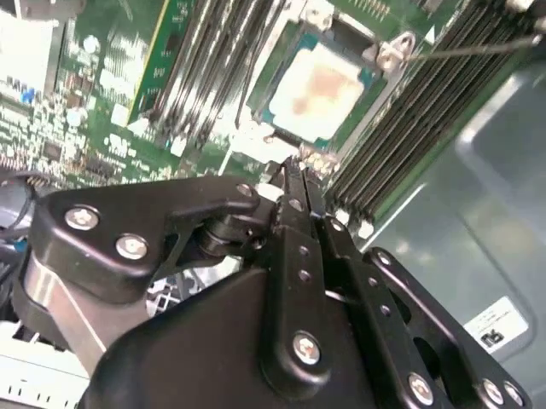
Input: From the camera, how far is the cpu at x=323, y=85? Answer in cm. Leave out the unit.
Output: 18.6
Input: Which sits further from the lens, the surface at x=537, y=103 or the surface at x=440, y=138?
Output: surface at x=440, y=138
Input: what depth is the surface at x=524, y=146 at
Answer in cm. Leave out the unit.
Output: 16.7
Input: Camera distance of the surface at x=357, y=136? Answer in cm. Leave out the unit.
Output: 21.0
Input: From this vantage point, how far off is the surface at x=141, y=25? Answer in cm. Leave out the unit.
Output: 17.7
